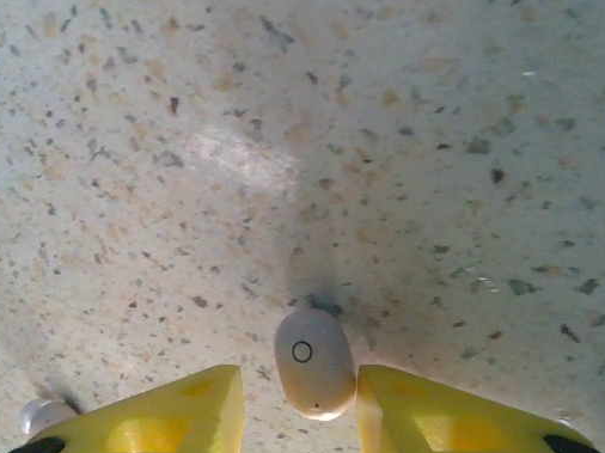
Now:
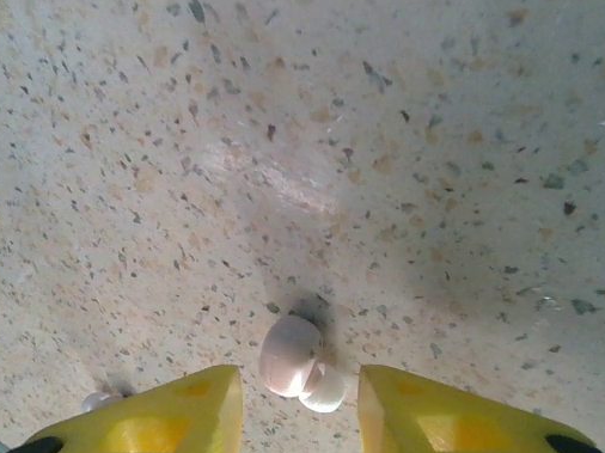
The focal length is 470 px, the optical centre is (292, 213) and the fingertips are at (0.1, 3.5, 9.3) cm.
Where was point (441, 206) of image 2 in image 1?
[361, 180]
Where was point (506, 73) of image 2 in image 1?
[416, 20]
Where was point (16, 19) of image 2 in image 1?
out of view
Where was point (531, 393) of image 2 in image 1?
[474, 384]
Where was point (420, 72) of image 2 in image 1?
[323, 25]
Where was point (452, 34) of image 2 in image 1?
out of view
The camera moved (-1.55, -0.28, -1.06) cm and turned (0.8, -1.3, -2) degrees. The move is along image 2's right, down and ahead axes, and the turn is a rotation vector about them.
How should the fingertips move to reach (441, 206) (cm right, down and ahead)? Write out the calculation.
In image 1: (361, 180)
Lens distortion: small
Corrected for the turn = (361, 180) rotated by (-0.8, 1.3, 2) degrees = (373, 189)
Shift in x = 373 - 441 = -68 px
Pixels from centre = 373 - 292 = 81 px
Depth = (focal length * move right - pixels from centre * move ahead) / shift = (470 * (-1.55) - 81 * (-1.06)) / (-68) = (-728.5 - (-85.86)) / (-68) = -642.64 / (-68) = 9.5 cm
Right of the camera = (x - centre x) * depth / focal length = (441 - 292) * 9.5 / 470 = 3.0 cm
Down from the camera = (y - centre y) * depth / focal length = (206 - 213) * 9.5 / 470 = -0.1 cm
Offset = (right, down, depth) - fingertips = (3.0, -0.1, 9.5) - (0.1, 3.5, 9.3) = (2.9, -3.6, 0.2) cm
Between the fingers? no
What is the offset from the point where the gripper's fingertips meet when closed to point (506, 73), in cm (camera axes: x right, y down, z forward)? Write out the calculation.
In image 1: (416, 20)
Lens distortion: small
Corrected for the turn = (416, 20) rotated by (-0.8, 1.3, 2) degrees = (433, 31)
Shift in x = 433 - 506 = -73 px
Pixels from centre = 433 - 292 = 141 px
Depth = (focal length * move right - pixels from centre * move ahead) / shift = (470 * (-1.55) - 141 * (-1.06)) / (-73) = (-728.5 - (-149.46)) / (-73) = -579.04 / (-73) = 7.9 cm
Right of the camera = (x - centre x) * depth / focal length = (506 - 292) * 7.9 / 470 = 3.6 cm
Down from the camera = (y - centre y) * depth / focal length = (73 - 213) * 7.9 / 470 = -2.4 cm
Offset = (right, down, depth) - fingertips = (3.6, -2.4, 7.9) - (0.1, 3.5, 9.3) = (3.5, -5.9, -1.4) cm
Between the fingers? no
